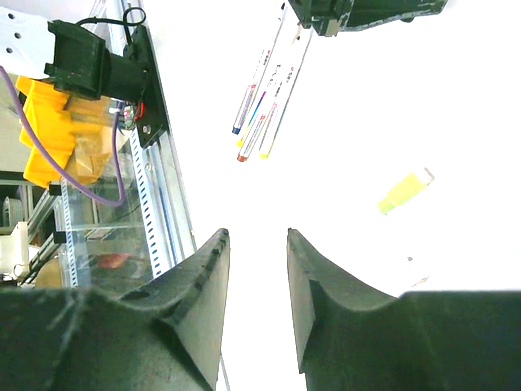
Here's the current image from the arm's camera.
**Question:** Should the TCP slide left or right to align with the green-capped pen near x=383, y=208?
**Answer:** For alignment with the green-capped pen near x=383, y=208, the direction of travel is right.

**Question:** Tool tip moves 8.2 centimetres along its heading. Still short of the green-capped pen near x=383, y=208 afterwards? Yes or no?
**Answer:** no

